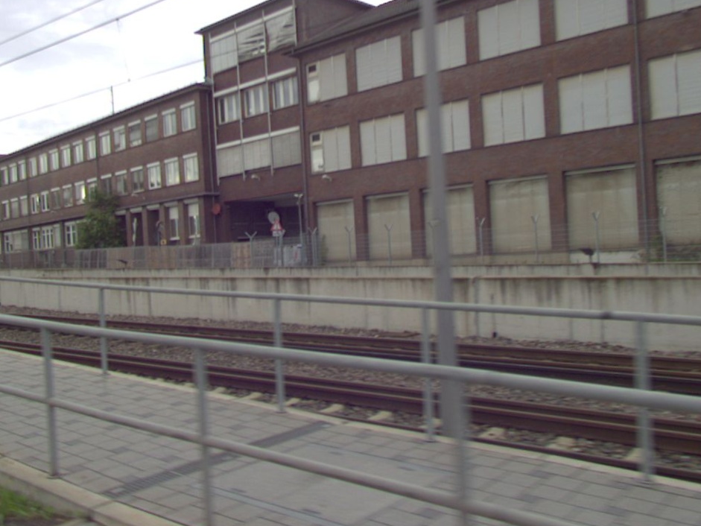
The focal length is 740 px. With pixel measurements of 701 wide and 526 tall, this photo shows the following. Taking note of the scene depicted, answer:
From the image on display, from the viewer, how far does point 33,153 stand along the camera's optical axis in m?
74.4

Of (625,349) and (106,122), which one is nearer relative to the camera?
(625,349)

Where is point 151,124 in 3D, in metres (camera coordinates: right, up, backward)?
(-16.30, 11.08, -59.43)

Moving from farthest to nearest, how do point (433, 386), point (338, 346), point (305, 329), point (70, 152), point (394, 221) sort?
point (70, 152) → point (394, 221) → point (305, 329) → point (338, 346) → point (433, 386)

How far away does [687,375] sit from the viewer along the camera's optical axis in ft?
30.7

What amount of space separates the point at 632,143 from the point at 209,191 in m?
30.5

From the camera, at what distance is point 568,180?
123 ft

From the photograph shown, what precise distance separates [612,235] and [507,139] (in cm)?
694

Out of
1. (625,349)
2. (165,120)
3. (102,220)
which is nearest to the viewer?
(625,349)

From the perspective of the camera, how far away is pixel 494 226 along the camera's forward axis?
40.1m

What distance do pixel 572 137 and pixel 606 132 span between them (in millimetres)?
1520

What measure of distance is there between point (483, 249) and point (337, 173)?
1484cm

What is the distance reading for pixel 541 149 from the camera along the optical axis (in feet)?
124

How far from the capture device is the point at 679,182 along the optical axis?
34.5m

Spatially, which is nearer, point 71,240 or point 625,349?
point 625,349

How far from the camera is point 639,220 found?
35.5 m

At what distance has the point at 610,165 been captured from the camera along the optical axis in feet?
118

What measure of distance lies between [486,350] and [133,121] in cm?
5476

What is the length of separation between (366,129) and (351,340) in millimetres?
32233

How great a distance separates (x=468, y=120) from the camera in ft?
132

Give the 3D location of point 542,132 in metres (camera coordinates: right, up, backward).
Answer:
(9.31, 6.27, -37.93)

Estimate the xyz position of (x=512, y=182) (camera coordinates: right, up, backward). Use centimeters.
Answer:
(816, 399, -3925)

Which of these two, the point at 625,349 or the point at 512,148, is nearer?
the point at 625,349
